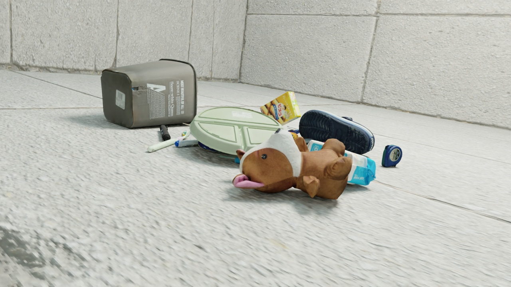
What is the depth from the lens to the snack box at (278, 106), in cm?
119.1
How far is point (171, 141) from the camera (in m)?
0.872
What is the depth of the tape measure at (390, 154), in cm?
93.7
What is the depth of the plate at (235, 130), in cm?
85.5
